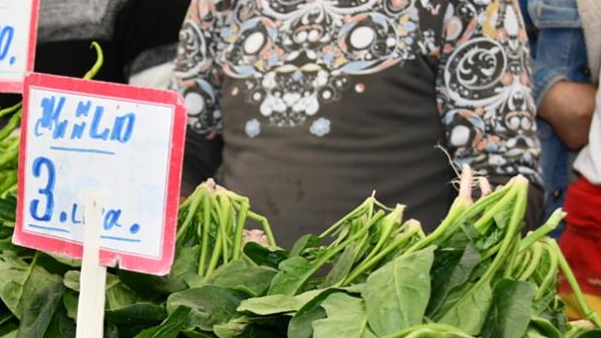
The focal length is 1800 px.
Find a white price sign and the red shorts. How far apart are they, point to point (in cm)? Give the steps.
White price sign: at (101, 167), depth ≈ 189.0 cm
Red shorts: at (596, 249), depth ≈ 285.0 cm
Offset in the image plane ≈ 78.6 cm
Depth offset = 285.0 - 189.0 = 96.0 cm
Straight-line distance = sqrt(offset in the image plane^2 + depth offset^2) = sqrt(78.6^2 + 96.0^2) = 124.1 cm
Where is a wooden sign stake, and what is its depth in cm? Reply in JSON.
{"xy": [91, 278], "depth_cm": 186.4}
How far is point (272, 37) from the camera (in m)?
2.67
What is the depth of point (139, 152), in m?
1.87
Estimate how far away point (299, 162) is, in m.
2.66
